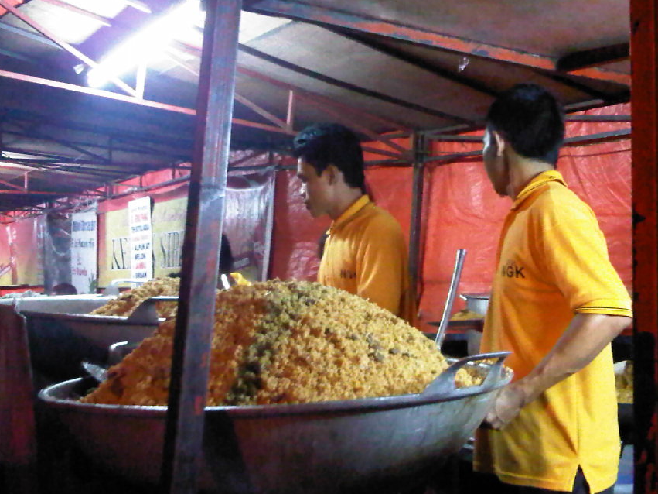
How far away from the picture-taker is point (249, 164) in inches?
278

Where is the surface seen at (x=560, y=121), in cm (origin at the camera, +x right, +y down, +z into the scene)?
(71, -38, 180)

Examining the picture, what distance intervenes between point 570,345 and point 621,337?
2217mm

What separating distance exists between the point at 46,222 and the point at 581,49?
1136cm

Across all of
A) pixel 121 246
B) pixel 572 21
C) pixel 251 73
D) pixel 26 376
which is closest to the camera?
pixel 26 376

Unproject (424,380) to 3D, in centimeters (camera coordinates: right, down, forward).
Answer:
(16, 23, 101)

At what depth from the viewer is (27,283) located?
41.2 feet

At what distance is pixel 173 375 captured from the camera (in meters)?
0.80

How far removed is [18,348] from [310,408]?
3.30 feet

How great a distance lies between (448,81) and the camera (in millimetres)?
4054

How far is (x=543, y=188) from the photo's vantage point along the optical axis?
5.53 ft

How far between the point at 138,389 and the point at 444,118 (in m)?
4.21

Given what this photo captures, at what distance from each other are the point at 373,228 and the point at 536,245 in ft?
2.77

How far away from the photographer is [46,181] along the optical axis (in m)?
10.6

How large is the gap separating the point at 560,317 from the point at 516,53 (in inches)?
73.7

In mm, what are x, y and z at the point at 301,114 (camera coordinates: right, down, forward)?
(-260, -1272, 5677)

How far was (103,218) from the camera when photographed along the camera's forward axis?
402 inches

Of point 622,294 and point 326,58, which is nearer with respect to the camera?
point 622,294

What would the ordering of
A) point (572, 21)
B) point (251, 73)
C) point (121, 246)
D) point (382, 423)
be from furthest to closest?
1. point (121, 246)
2. point (251, 73)
3. point (572, 21)
4. point (382, 423)

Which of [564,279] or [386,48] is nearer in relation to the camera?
[564,279]

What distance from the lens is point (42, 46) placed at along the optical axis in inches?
191

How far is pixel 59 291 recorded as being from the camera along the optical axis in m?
8.73
